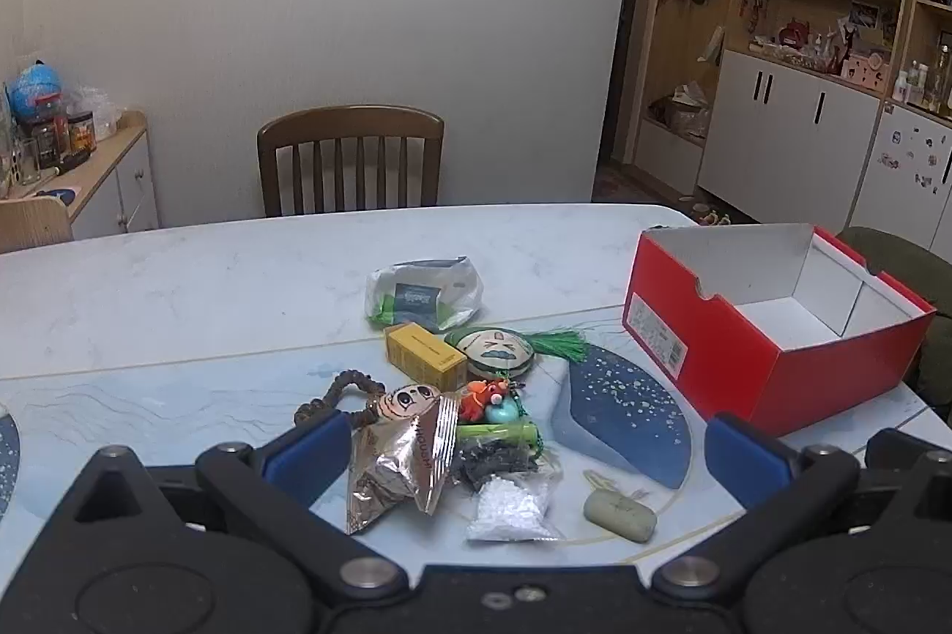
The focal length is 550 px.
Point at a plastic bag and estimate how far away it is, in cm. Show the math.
Pixel: (439, 295)
Edge pixels: (366, 303), (481, 291)
Apparent size = sqrt((481 - 366)^2 + (303 - 291)^2) = 116 px
Actual size ≈ 11.6 cm
Depth = focal length * actual size / apparent size = 550 * 11.6 / 116 = 55.0 cm
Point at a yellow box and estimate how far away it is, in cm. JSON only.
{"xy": [415, 351], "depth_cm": 45.2}
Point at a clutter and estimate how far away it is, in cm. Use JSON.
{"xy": [610, 510], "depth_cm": 35.0}
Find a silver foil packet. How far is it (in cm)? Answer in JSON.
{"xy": [403, 457], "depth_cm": 32.5}
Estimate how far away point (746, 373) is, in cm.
40.8
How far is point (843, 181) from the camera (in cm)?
204.7
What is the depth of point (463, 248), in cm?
69.2
